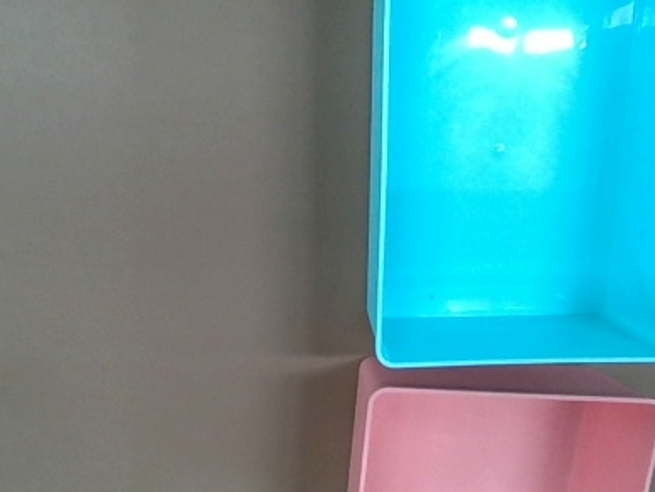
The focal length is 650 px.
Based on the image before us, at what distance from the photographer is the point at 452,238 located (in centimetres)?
56.0

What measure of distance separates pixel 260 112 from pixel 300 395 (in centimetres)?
24.3

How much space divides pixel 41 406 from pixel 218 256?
0.207m

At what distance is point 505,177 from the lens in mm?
555

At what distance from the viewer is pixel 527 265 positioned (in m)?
0.570

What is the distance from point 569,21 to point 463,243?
19.1cm

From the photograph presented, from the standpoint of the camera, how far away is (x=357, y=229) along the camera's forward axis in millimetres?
546

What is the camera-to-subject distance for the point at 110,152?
514mm

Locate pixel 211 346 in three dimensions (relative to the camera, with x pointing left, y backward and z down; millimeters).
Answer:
(100, -550, 86)

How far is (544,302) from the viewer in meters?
0.576

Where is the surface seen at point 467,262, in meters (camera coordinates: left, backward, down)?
(-0.117, -0.565, 0.014)

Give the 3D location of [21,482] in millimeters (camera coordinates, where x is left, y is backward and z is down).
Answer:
(277, -554, 214)

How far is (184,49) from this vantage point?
508 mm

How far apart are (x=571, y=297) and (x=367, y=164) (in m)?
0.211

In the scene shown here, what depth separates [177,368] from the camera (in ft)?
1.805

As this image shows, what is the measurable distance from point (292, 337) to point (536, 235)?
223 millimetres

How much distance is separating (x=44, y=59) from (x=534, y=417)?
1.665 ft

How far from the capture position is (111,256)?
0.527 meters
